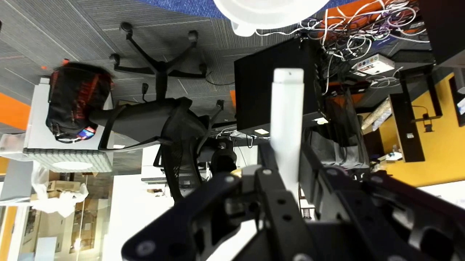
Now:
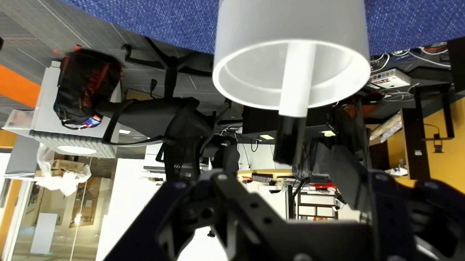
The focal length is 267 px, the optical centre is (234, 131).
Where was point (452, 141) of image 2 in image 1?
[441, 119]
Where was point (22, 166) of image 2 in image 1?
[17, 191]
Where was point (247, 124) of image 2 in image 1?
[242, 120]
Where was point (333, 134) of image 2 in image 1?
[326, 121]
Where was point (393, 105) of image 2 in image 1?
[381, 92]
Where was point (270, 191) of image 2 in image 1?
hidden
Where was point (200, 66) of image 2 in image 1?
[189, 69]
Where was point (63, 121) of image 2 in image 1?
[56, 135]
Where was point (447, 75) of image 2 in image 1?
[428, 56]
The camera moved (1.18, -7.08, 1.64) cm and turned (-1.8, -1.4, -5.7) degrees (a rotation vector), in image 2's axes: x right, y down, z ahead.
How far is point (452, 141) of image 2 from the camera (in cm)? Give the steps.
Match in image 1: (441, 119)
Lens distortion: small
Corrected for the turn = (441, 119) rotated by (1.8, 1.4, 5.7) degrees = (452, 132)
Disparity in y = 132 − 141 = -9 px, too small to triangulate
Depth ≈ 215.8 cm
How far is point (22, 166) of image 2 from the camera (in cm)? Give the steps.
Match in image 1: (17, 191)
Lens distortion: small
Corrected for the turn = (17, 191) rotated by (1.8, 1.4, 5.7) degrees = (24, 160)
Disparity in y = 160 − 166 = -6 px, too small to triangulate
Depth ≈ 389.3 cm
